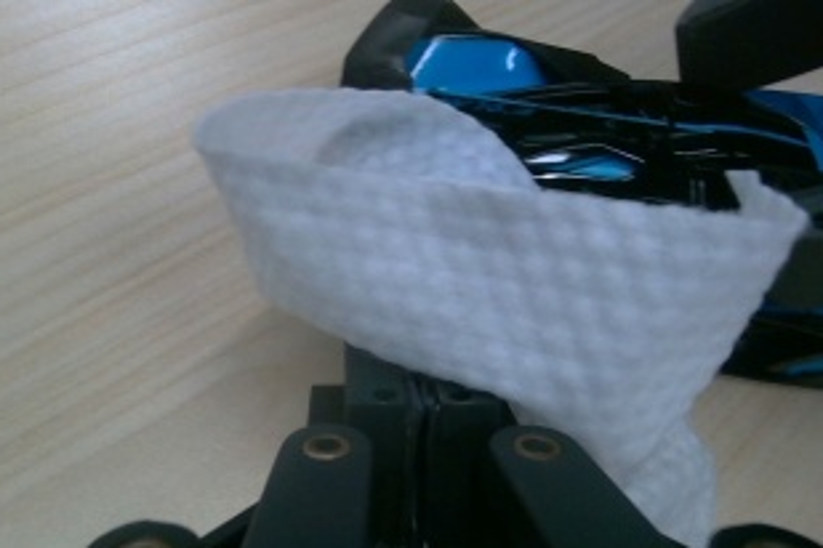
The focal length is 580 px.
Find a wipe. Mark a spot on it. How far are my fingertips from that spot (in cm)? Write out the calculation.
Where the fingertips would meet: pixel (393, 358), depth ~ 11.4 cm
Wipe: pixel (568, 299), depth ~ 6.9 cm
Ahead = object depth - fingertip depth = 6.9 - 11.4 = -4.5 cm
Right of the fingertips ~ 1.7 cm
Down from the fingertips ~ -1.0 cm
Straight-line distance = sqrt(ahead**2 + right**2 + down**2) = sqrt((-4.5)**2 + 1.7**2 + (-1.0)**2) = 4.9 cm
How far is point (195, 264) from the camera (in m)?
0.126
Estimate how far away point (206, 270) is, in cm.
12.6
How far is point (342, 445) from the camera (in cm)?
6.4
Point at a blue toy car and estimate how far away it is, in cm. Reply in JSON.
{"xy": [611, 137], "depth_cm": 10.9}
